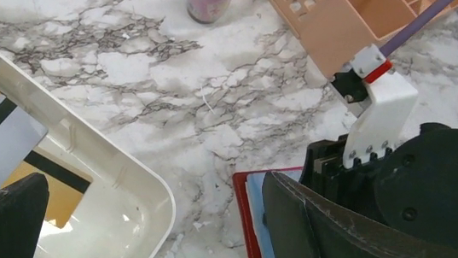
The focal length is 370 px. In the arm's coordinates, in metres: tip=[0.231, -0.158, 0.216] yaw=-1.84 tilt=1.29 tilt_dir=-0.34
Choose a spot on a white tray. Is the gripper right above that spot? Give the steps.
White tray: pixel (151, 190)
Where the gripper would land: (108, 244)
Offset right in the picture ≈ 0.029 m
Offset up in the picture ≈ 0.040 m
Picture right, in the arm's axes = (cos(yaw), sin(yaw)) = (cos(-1.84), sin(-1.84)) = (-0.266, -0.964)
Picture up, in the arm's axes = (-sin(yaw), cos(yaw)) = (0.964, -0.266)
Move = offset right × picture right + offset up × picture up = 0.029 × (-0.266, -0.964) + 0.040 × (0.964, -0.266) = (0.031, -0.039) m
New position = tip + move = (0.231, -0.158) + (0.031, -0.039) = (0.262, -0.197) m
Length of the move = √(0.031² + (-0.039)²) = 0.050 m
Lined up (within 0.02 m)? 0.050 ≥ 0.02, so no
